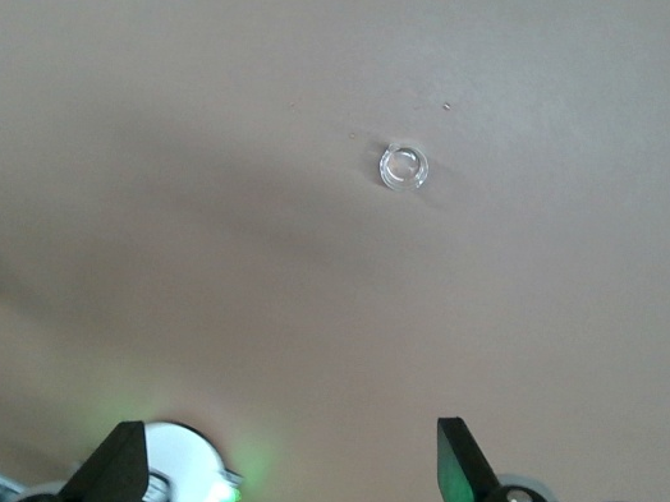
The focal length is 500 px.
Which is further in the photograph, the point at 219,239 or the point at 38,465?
the point at 38,465

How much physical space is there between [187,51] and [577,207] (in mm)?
497

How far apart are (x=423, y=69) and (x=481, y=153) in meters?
0.117

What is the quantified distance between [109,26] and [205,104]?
14.9 cm

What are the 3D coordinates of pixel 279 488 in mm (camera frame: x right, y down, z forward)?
(-83, 353, 733)

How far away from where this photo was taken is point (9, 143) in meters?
0.643

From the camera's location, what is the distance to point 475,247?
60.6 centimetres

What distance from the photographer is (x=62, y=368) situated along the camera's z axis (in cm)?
72.6

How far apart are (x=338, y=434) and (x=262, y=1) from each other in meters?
0.568

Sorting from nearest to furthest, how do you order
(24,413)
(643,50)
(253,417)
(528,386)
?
(643,50) < (528,386) < (253,417) < (24,413)

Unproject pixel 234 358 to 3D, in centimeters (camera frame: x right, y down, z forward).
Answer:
(-13.9, 14.9, 68.5)

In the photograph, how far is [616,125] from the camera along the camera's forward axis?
0.553m

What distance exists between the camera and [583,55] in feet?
1.765

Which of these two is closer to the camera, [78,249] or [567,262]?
[567,262]

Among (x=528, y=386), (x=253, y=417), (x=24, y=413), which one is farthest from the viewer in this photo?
(x=24, y=413)

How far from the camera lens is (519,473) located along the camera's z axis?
677 millimetres

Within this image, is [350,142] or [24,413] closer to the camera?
[350,142]

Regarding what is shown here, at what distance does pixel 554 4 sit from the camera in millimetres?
528

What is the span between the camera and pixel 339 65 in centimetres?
56.9

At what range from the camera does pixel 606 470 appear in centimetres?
66.0

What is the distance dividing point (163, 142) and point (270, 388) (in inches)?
14.20

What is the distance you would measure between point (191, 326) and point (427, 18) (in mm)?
490

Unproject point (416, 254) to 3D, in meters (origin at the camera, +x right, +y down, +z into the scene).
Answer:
(0.100, 0.005, 0.617)
